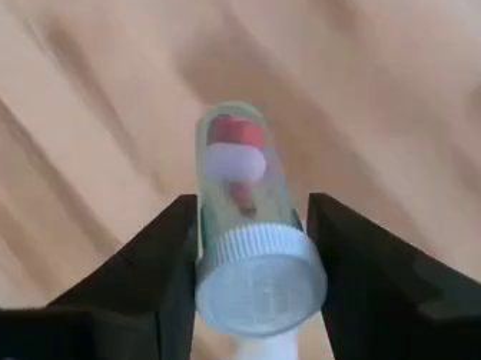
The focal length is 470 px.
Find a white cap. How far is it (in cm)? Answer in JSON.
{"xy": [261, 277], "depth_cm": 8.3}
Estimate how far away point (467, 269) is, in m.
0.218
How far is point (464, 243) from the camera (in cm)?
21.7
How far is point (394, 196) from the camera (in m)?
0.222
